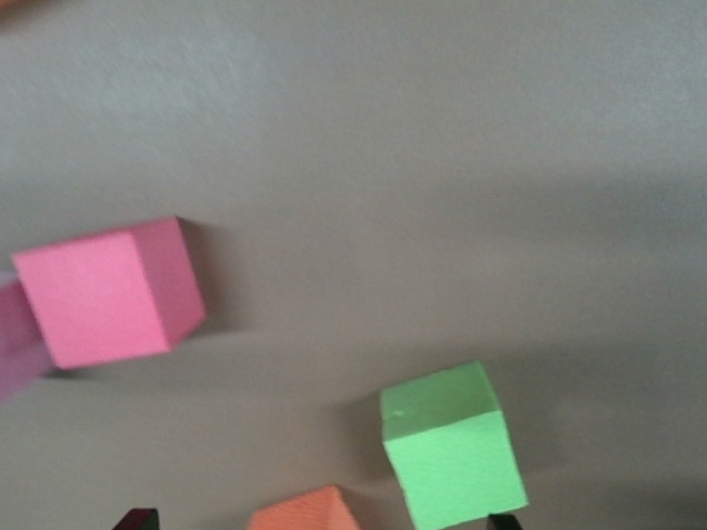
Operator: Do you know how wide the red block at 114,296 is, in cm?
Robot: 7.9 centimeters
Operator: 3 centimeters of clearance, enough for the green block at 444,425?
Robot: nope
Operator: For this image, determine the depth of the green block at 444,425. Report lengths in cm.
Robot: 27.5 centimeters
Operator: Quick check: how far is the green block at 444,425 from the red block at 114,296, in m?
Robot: 0.171 meters
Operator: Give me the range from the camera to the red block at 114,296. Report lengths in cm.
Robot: 26.0 centimeters
